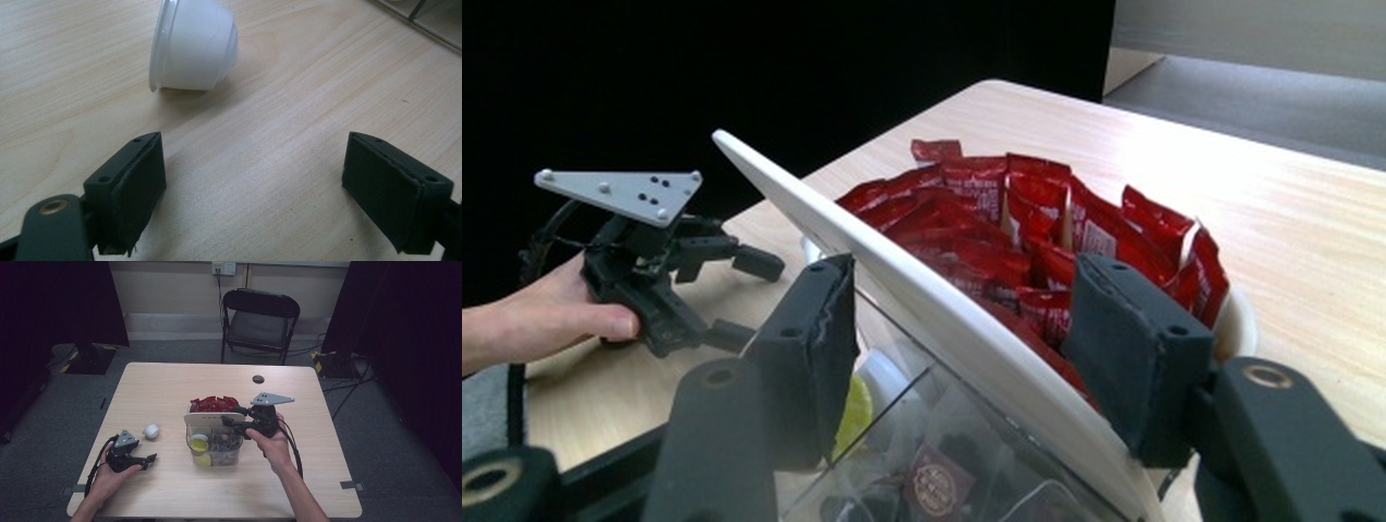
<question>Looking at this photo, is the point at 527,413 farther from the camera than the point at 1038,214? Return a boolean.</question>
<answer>True</answer>
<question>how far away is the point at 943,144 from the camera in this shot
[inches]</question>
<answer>About 8.0in</answer>
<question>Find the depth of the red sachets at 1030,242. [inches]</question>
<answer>About 6.3in</answer>
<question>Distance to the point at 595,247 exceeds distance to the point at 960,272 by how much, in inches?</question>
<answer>About 6.2in</answer>
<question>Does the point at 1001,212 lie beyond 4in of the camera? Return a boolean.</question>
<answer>True</answer>
